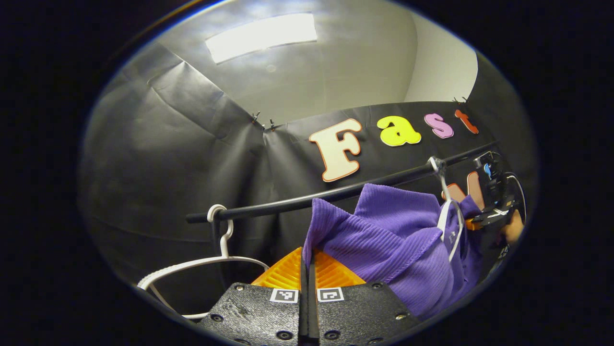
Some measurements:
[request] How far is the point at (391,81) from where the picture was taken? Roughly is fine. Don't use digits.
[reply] Fifty-three inches.
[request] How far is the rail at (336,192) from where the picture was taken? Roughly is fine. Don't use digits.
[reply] Seven inches.
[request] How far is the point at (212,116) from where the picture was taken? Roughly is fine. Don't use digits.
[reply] Seventeen inches.
